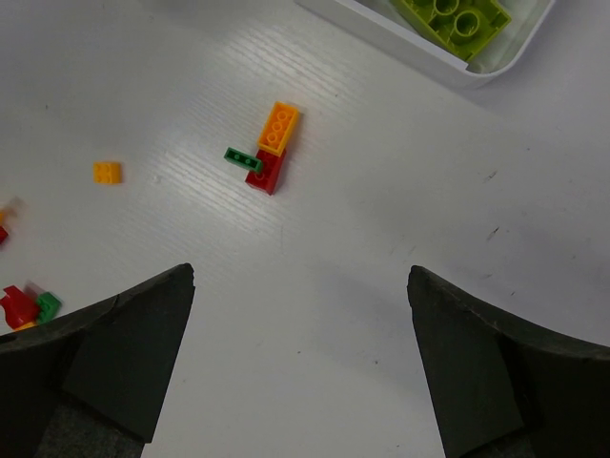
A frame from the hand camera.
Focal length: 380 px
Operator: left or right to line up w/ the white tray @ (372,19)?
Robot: Right
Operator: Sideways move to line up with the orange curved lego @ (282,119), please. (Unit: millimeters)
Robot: 16 mm to the left
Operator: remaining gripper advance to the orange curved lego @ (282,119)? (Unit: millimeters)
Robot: Approximately 131 mm
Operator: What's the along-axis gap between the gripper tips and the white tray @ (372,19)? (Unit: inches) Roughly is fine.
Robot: Approximately 5 in
